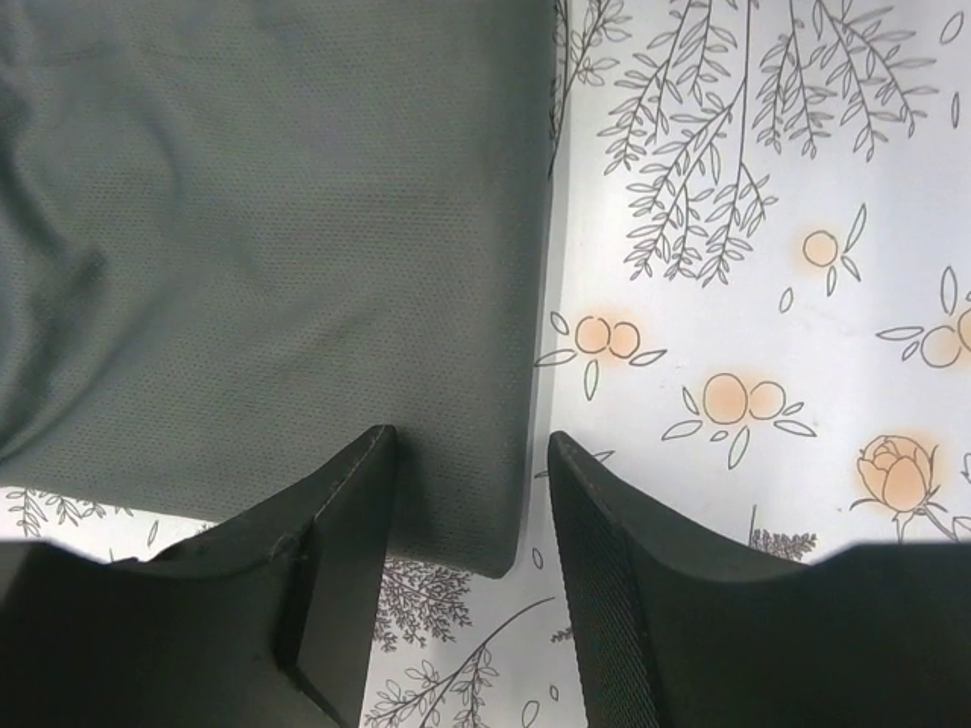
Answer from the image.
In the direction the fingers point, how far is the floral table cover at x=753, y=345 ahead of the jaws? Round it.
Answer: 2 centimeters.
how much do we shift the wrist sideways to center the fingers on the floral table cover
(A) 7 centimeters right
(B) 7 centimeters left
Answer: (A) 7 centimeters right
